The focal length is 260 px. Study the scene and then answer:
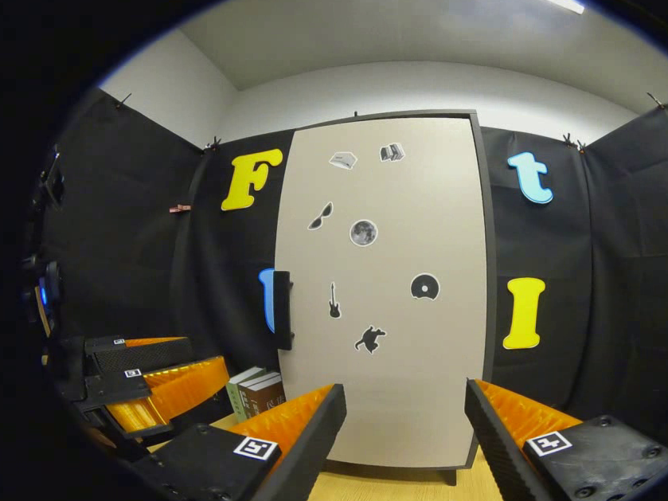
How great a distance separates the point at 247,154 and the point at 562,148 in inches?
61.51

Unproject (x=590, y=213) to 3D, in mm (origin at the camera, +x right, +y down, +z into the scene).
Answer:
(1089, -229, 684)

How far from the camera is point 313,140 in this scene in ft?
1.736

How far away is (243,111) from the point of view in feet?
4.747

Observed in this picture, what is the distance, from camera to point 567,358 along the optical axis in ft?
2.064

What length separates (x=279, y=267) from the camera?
0.491 meters

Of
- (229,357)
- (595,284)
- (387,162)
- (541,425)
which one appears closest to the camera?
(541,425)

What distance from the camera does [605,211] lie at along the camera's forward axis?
591 mm

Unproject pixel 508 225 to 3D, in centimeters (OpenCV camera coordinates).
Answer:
(65.1, -12.5, 80.2)

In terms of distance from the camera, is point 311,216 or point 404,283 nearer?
point 404,283

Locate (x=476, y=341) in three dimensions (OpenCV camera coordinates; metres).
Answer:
(0.216, 0.161, 0.327)

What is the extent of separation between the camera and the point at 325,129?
1.719 feet

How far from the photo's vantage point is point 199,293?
1094mm

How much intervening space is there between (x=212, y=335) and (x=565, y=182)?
180.0cm

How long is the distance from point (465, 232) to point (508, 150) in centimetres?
87.1

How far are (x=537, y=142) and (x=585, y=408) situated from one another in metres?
1.442

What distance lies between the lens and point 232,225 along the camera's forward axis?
109.6 cm

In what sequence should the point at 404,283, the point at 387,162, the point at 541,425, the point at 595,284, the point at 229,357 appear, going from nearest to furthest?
the point at 541,425
the point at 404,283
the point at 387,162
the point at 595,284
the point at 229,357

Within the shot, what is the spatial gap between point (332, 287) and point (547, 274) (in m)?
0.856

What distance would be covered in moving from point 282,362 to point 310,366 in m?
0.063

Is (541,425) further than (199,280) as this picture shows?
No

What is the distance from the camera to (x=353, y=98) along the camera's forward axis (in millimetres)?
1205

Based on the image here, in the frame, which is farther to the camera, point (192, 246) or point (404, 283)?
point (192, 246)
